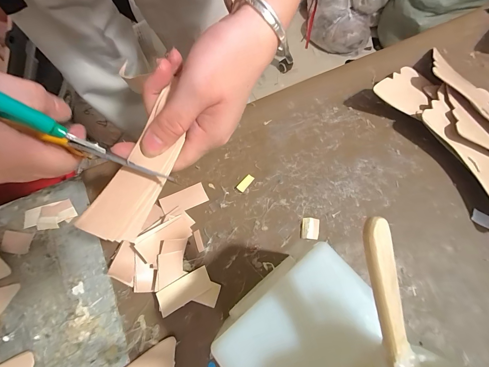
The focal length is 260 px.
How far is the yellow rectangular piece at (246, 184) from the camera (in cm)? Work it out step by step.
Opposite edges: (251, 175), (238, 190)
Actual size ≈ 2.3 cm
Apparent size = sqrt((251 - 238)^2 + (190 - 175)^2) = 20 px
Distance = focal length * actual size / apparent size = 260 * 2.3 / 20 = 29.9 cm
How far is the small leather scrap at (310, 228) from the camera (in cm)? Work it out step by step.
Opposite edges: (310, 217), (310, 239)
Actual size ≈ 2.5 cm
Apparent size = 239 - 217 = 22 px
Distance = focal length * actual size / apparent size = 260 * 2.5 / 22 = 29.5 cm
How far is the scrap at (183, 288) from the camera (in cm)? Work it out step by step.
Opposite edges: (158, 305), (208, 275)
Actual size ≈ 5.7 cm
Apparent size = sqrt((208 - 158)^2 + (305 - 275)^2) = 58 px
Distance = focal length * actual size / apparent size = 260 * 5.7 / 58 = 25.6 cm
